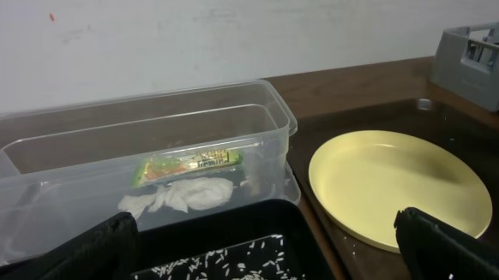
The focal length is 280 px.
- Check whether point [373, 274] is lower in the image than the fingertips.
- yes
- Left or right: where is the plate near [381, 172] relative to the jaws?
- right
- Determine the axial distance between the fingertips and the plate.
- about 212 millimetres
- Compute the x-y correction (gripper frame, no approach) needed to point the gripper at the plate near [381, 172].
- 144 millimetres right / 130 millimetres down
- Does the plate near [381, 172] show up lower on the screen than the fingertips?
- no
